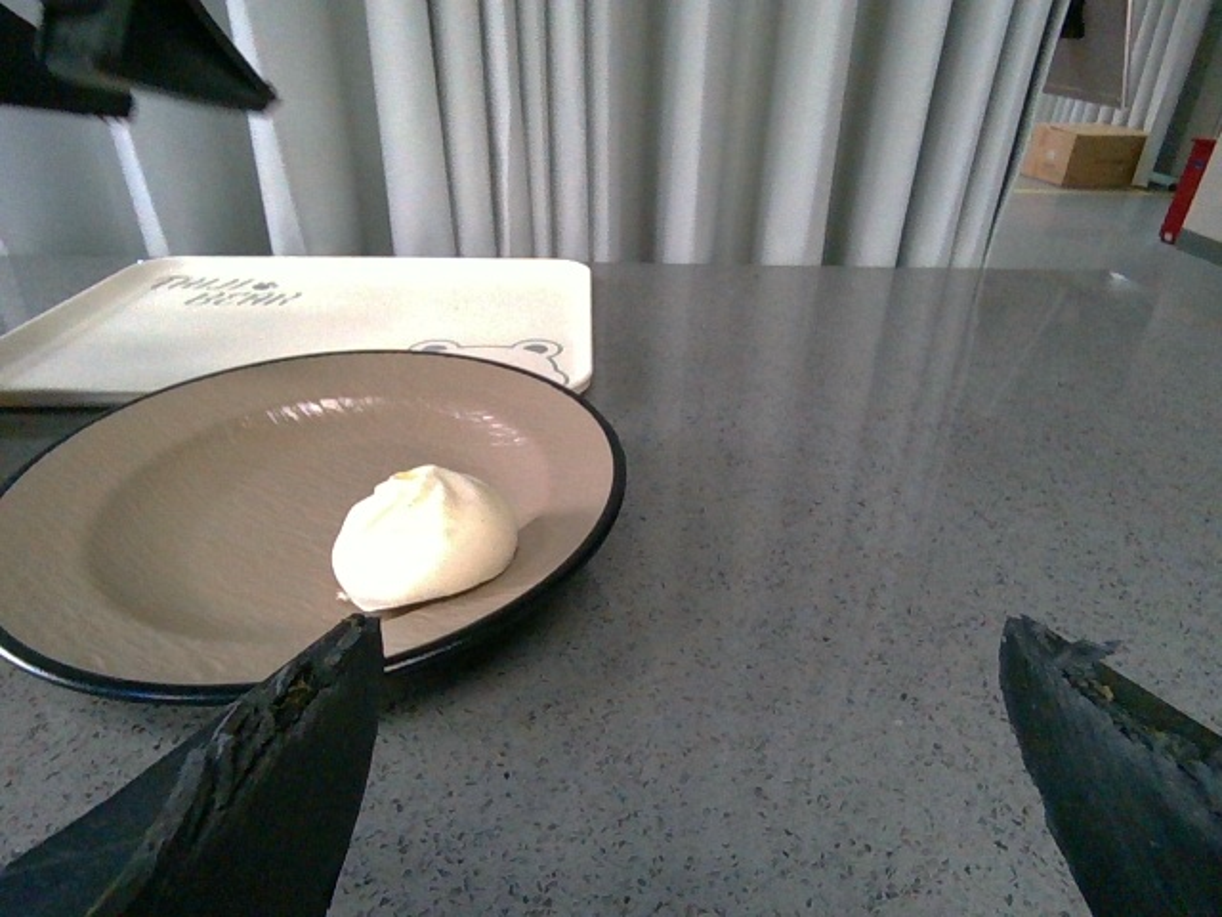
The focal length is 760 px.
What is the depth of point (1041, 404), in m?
0.469
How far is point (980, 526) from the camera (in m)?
0.350
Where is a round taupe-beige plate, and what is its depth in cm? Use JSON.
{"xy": [193, 509], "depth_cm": 30.3}
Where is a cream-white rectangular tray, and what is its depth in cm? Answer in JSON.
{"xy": [289, 316], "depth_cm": 56.6}
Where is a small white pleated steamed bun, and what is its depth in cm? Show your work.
Position in the image: (424, 535)
Opposite edges: (331, 561), (511, 509)
Span in pixels = sqrt((511 - 331)**2 + (561 - 509)**2) = 187 px
Physical span ~ 6.0 cm
Distance = focal length * physical span / span in pixels = 760 * 6.0 / 187 = 24.4 cm
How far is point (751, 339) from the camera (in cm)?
56.0
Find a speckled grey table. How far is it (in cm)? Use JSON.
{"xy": [862, 480], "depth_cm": 38.5}
